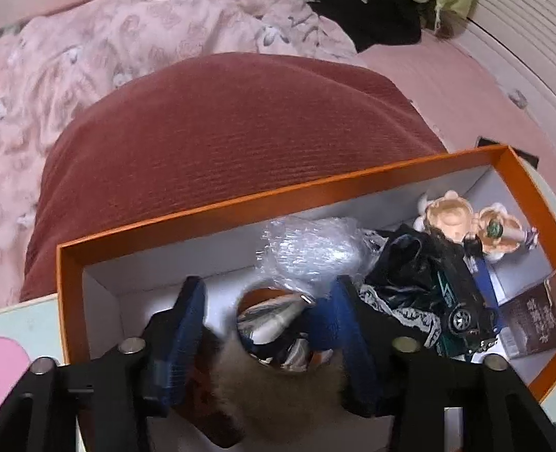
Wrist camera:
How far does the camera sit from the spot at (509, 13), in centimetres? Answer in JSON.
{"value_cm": 57.5}
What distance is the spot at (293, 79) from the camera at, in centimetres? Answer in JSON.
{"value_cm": 22.7}
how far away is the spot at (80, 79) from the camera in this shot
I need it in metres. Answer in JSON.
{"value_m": 0.365}
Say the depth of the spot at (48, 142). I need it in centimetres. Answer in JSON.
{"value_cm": 39.3}
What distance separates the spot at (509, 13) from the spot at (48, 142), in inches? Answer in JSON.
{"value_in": 44.5}
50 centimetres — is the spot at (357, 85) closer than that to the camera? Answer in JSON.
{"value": true}
